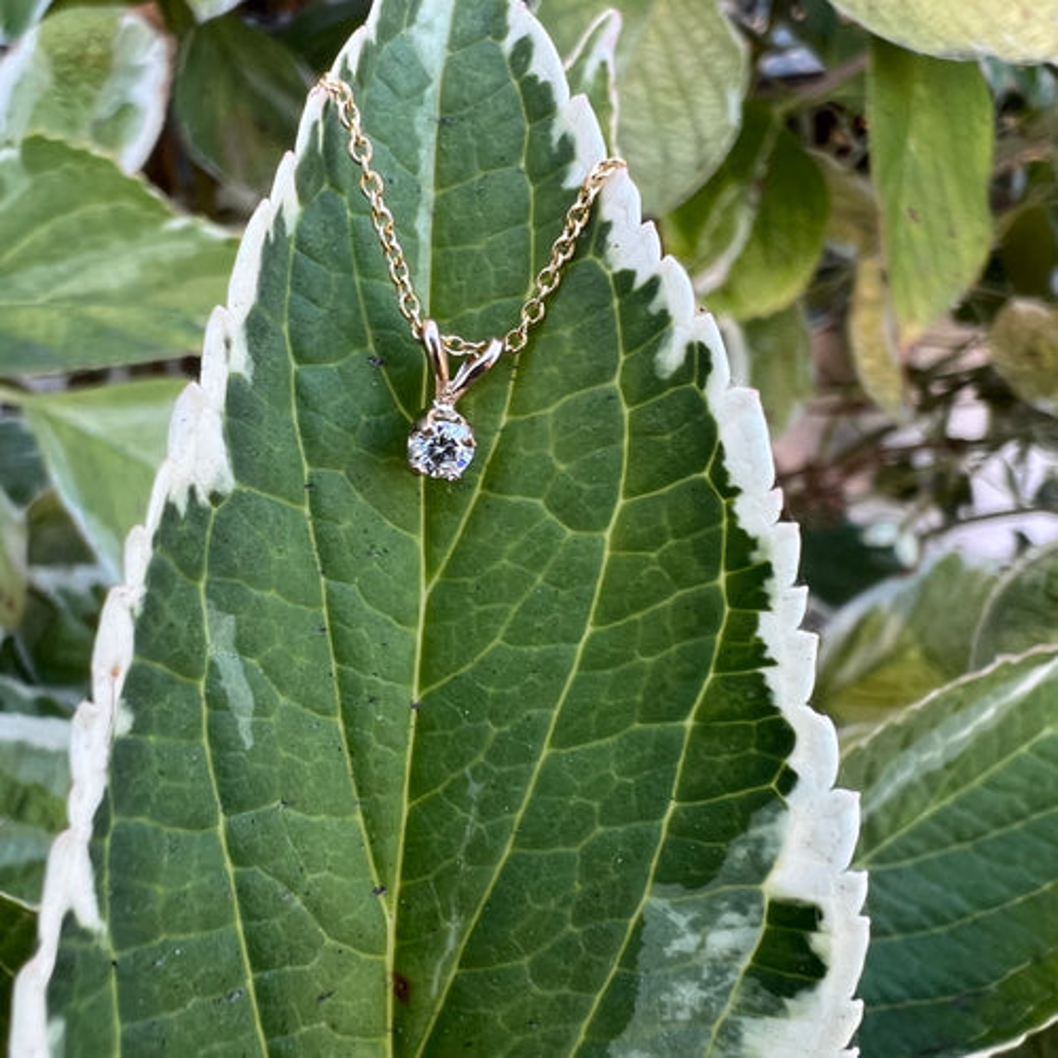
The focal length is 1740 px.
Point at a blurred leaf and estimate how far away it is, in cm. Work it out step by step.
Position in the image: (929, 178)
Edges: (925, 56), (936, 318)
Apparent span = √((936 - 925)² + (318 - 56)²) = 262 px
Actual span ≈ 2.9 cm
Distance = focal length × actual span / apparent span = 1740 × 2.9 / 262 = 19.3 cm
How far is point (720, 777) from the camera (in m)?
0.12
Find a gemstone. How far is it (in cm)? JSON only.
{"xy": [441, 443], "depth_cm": 12.6}
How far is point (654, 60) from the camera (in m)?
0.20
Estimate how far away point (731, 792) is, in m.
0.12
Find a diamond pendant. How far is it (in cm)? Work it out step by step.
Position in the image: (443, 420)
Edges: (434, 477), (436, 324)
Apparent span = √((436 - 434)² + (477 - 324)²) = 153 px
Actual span ≈ 1.1 cm
Distance = focal length × actual span / apparent span = 1740 × 1.1 / 153 = 12.5 cm
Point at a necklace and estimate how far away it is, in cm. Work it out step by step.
Position in the image: (441, 417)
Edges: (343, 83), (462, 472)
Apparent span = √((462 - 343)² + (472 - 83)²) = 407 px
Actual span ≈ 2.9 cm
Distance = focal length × actual span / apparent span = 1740 × 2.9 / 407 = 12.4 cm
